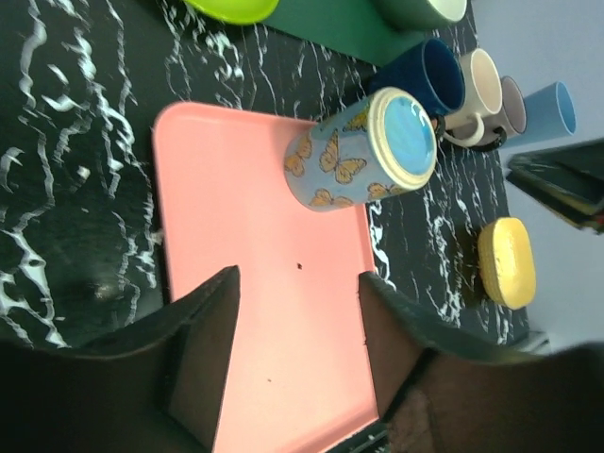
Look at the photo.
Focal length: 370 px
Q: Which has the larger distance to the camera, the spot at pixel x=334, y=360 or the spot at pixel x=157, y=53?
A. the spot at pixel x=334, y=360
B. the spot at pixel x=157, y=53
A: A
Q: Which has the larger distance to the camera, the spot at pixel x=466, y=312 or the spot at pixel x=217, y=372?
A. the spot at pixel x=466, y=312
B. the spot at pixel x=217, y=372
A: A
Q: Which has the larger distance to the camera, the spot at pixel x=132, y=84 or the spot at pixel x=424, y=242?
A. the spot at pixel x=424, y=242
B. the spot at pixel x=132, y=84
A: A
